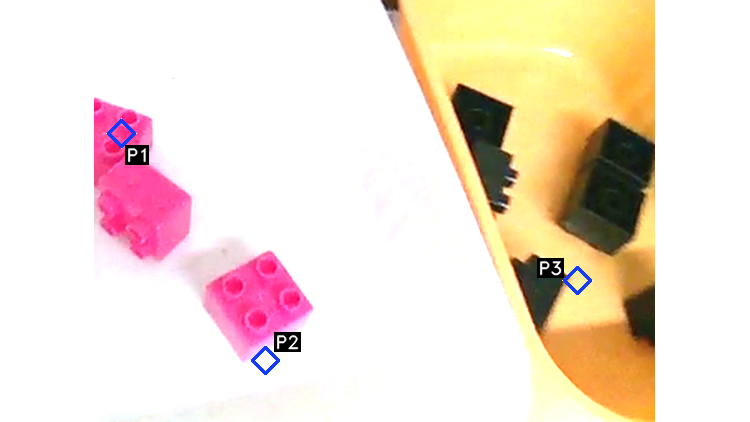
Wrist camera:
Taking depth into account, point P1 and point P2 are 11.4 cm apart.
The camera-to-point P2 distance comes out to 26.0 cm.
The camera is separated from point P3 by 32.5 cm.
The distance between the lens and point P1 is 27.1 cm.
